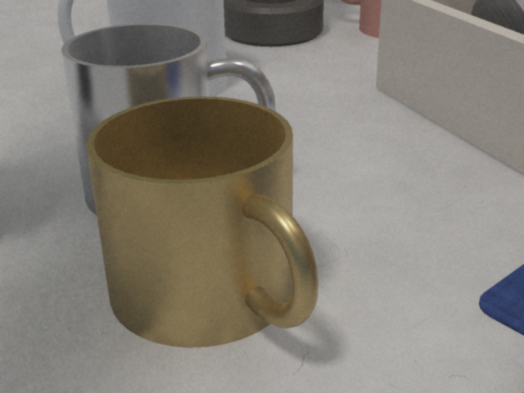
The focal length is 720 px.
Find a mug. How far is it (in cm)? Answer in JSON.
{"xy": [201, 229], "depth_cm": 27.5}
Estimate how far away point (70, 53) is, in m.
0.382
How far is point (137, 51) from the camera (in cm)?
41.6
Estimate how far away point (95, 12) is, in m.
0.764
